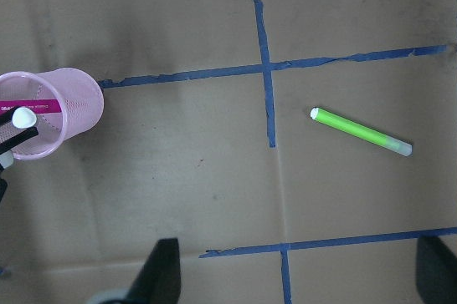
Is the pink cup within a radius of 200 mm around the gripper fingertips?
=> no
